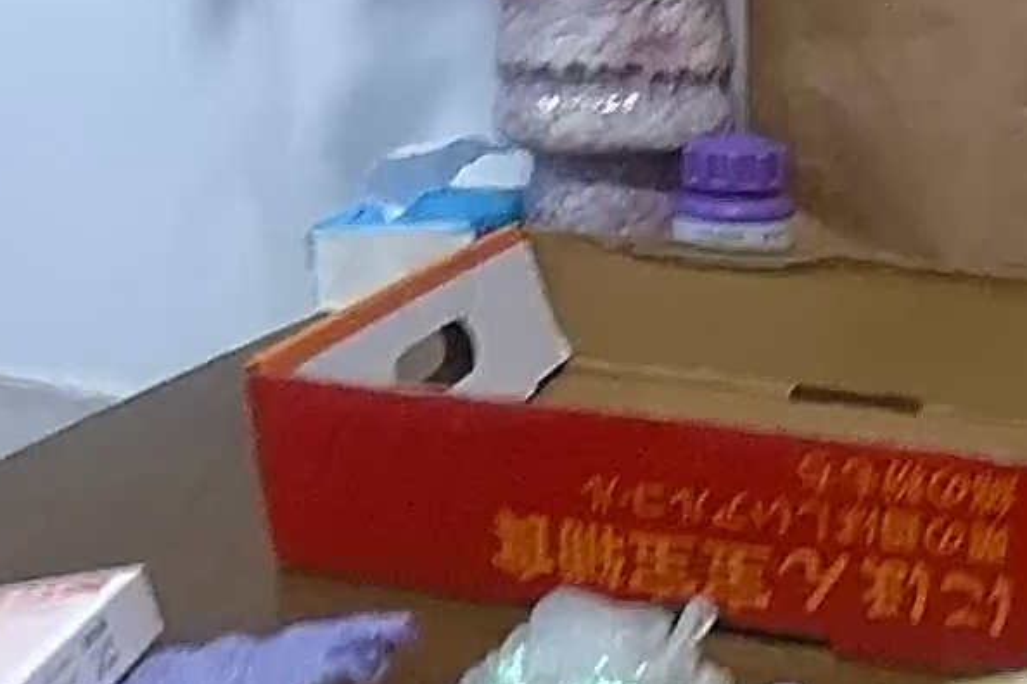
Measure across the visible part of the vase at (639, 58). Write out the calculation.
Physical size ≈ 12.6 cm
Edge pixels: (497, 58), (733, 58)
Apparent size = 733 - 497 = 236 px
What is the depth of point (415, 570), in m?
0.400
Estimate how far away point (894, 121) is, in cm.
62.8
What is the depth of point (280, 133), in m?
0.879
